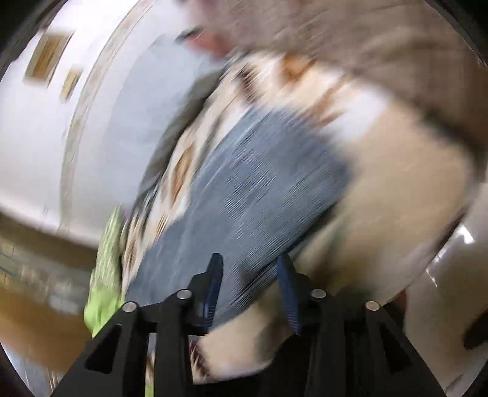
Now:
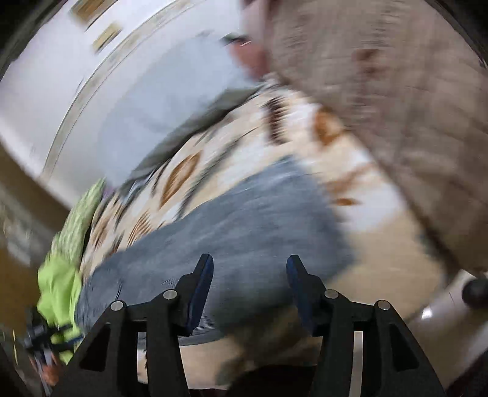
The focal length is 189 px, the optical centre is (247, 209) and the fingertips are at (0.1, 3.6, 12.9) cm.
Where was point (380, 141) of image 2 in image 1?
[342, 51]
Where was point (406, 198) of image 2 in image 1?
[389, 90]
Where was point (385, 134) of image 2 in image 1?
[341, 43]
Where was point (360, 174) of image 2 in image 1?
[335, 90]
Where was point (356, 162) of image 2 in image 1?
[328, 83]
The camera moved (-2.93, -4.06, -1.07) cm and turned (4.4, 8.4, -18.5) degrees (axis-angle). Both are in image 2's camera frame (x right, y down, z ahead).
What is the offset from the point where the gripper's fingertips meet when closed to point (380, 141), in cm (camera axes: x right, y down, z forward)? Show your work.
Same point in image 1: (342, 51)
Lens distortion: too large to triangulate
Depth by eye ≈ 16.5 cm
Right of the camera ≈ 15.2 cm
Down from the camera ≈ -7.8 cm
Offset = (right, down, depth) − fingertips = (15.2, -7.8, 16.5) − (0.1, 3.6, 12.9) = (15.1, -11.4, 3.6) cm
Between the fingers? no
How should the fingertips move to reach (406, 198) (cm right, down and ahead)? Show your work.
Same point in image 1: (389, 90)
Lens distortion: too large to triangulate
Depth by eye ≈ 14.0 cm
Right of the camera ≈ 16.1 cm
Down from the camera ≈ -1.2 cm
Offset = (right, down, depth) − fingertips = (16.1, -1.2, 14.0) − (0.1, 3.6, 12.9) = (16.0, -4.8, 1.1) cm
Between the fingers? no
